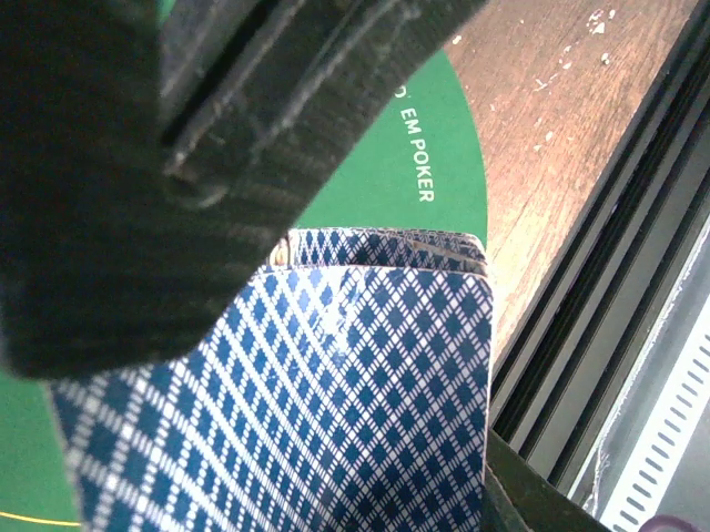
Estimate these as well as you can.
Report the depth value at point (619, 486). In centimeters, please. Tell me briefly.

I'd estimate 32.0 cm.

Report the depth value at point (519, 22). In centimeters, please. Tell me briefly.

I'd estimate 35.0 cm.

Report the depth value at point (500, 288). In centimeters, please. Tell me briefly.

I'd estimate 32.2 cm.

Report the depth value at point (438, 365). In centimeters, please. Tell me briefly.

I'd estimate 6.2 cm.

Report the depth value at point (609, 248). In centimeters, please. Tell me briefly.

I'd estimate 34.2 cm.

